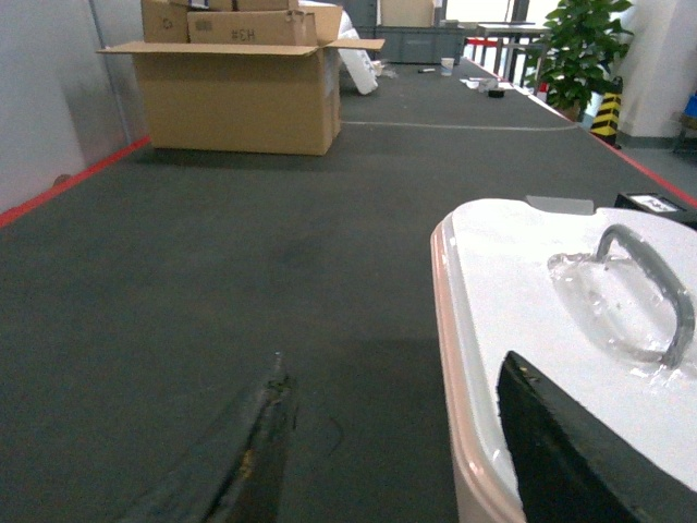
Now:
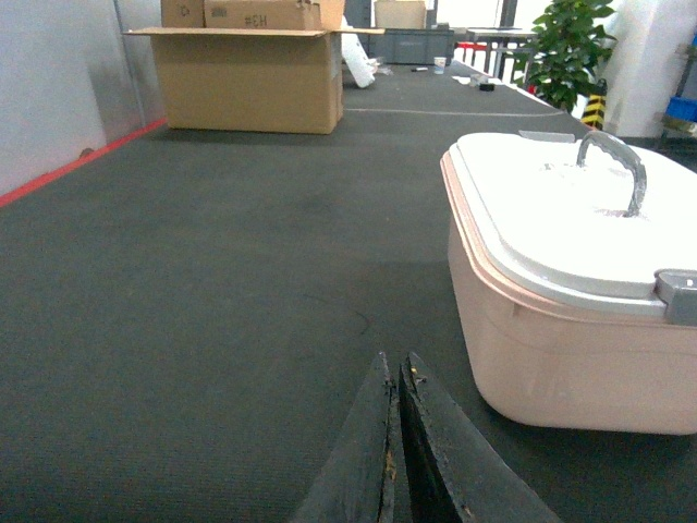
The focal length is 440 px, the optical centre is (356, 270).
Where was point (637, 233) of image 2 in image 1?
[682, 413]
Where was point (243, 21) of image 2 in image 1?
[229, 35]
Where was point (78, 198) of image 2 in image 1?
[40, 243]
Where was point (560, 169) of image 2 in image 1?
[574, 263]
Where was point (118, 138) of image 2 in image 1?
[98, 161]
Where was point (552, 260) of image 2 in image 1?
hidden
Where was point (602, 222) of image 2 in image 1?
[632, 388]
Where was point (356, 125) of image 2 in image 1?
[354, 143]
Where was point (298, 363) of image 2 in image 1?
hidden
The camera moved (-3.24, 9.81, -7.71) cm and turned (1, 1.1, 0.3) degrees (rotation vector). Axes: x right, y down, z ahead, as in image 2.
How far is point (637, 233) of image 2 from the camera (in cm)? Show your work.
In image 1: (682, 413)
Lens distortion: small
Without the rotation = (682, 413) rotated by (-1, -1.1, -0.3) degrees = (672, 418)
Parallax in y = 418 - 233 = 185 px
Pixels from centre = 418 - 270 = 148 px
Depth = (focal length · move down - pixels from centre · move ahead) / parallax = (440 · 9.81 - 148 · (-7.71)) / 185 = (4316.4 - (-1141.08)) / 185 = 5457.48 / 185 = 29.5 cm
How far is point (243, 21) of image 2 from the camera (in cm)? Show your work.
In image 1: (229, 35)
Lens distortion: small
Without the rotation = (229, 35) rotated by (-1, -1.1, -0.3) degrees = (220, 44)
Parallax in x = 220 - 243 = -23 px
Pixels from centre = 220 - 356 = -136 px
Depth = (focal length · move right - pixels from centre · move ahead) / parallax = (440 · (-3.24) - (-136) · (-7.71)) / (-23) = (-1425.6 - 1048.56) / (-23) = -2474.16 / (-23) = 107.6 cm
